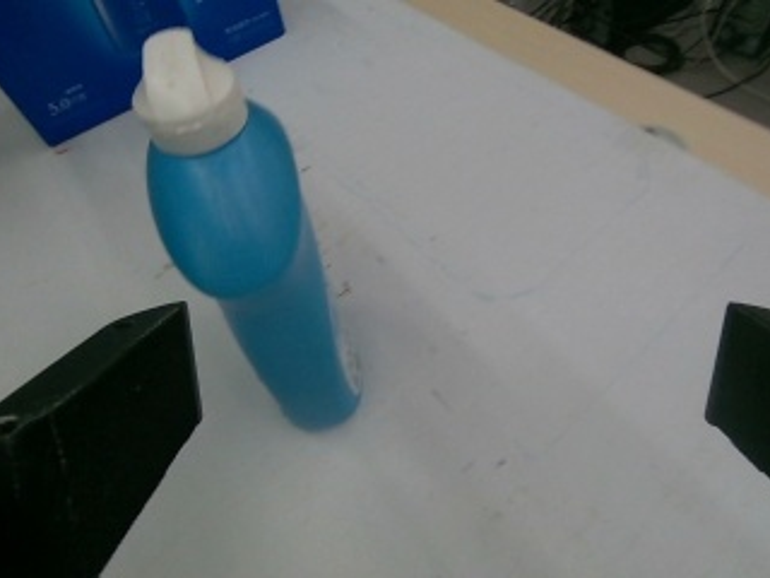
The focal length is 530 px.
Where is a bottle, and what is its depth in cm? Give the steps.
Location: (222, 174)
Edges: (168, 251), (305, 211)
Size in pixels = sqrt((305 - 168)^2 + (251 - 211)^2) = 143 px
True size: about 4.7 cm
Depth = focal length * true size / size in pixels = 530 * 4.7 / 143 = 17.4 cm
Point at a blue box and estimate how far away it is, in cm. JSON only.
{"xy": [54, 46], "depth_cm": 41.2}
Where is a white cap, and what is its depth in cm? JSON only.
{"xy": [188, 104], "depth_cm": 15.1}
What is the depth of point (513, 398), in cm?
29.1
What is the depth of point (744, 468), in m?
0.26
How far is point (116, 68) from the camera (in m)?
0.45
